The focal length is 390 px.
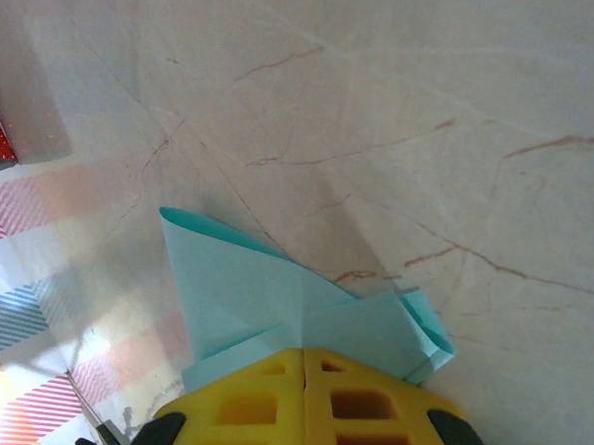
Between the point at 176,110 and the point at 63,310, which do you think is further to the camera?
the point at 63,310

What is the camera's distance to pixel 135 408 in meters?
0.297

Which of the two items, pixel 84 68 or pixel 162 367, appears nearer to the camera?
pixel 84 68

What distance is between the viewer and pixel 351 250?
71 mm

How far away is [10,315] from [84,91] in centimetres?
67.7

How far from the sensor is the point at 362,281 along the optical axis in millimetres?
72

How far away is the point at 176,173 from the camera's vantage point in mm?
110

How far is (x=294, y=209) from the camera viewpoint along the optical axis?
7.9 cm

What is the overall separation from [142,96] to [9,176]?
0.318m

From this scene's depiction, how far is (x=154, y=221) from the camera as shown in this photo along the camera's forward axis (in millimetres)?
135

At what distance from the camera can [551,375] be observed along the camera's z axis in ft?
0.171

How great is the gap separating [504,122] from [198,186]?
3.06 inches

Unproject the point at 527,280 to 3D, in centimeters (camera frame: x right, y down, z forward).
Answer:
(3.0, 0.8, 5.0)

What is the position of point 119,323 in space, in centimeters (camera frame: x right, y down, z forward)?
(-10.7, 6.1, 23.2)

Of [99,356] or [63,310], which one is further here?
[63,310]

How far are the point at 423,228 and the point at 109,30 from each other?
10.4 centimetres

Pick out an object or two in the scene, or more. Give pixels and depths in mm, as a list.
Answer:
- layered folds [253, 292]: 97 mm

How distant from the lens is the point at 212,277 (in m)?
0.106
